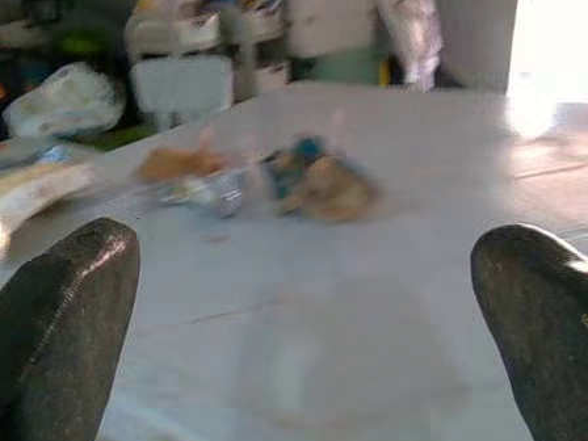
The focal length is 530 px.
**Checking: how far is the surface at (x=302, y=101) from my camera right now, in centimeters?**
About 84.6 centimeters

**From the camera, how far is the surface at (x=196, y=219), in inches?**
About 16.7 inches

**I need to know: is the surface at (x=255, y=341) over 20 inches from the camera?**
No

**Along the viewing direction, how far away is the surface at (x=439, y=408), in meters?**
About 0.235 meters

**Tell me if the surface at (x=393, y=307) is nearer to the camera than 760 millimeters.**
Yes

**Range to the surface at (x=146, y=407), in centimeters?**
About 24.3 centimeters

